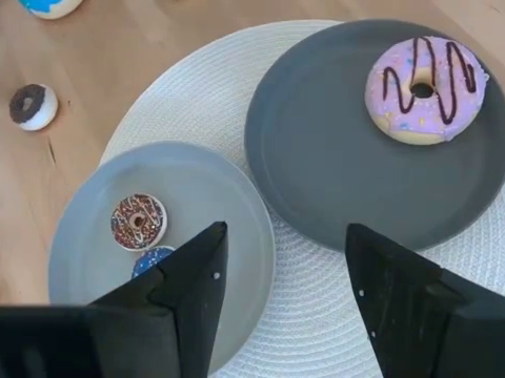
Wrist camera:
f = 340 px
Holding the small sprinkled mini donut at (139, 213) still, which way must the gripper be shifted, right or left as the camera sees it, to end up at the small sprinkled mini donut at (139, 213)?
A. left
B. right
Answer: A. left
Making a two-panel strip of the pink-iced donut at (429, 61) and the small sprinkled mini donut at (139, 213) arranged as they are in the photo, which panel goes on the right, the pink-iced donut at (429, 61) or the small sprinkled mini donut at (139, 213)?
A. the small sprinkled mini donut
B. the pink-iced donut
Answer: B. the pink-iced donut
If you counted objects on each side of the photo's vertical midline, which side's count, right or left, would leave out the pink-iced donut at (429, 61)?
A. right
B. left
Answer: B. left
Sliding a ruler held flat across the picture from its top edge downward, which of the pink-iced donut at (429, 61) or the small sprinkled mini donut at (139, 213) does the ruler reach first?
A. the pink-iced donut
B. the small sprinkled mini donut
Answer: A. the pink-iced donut
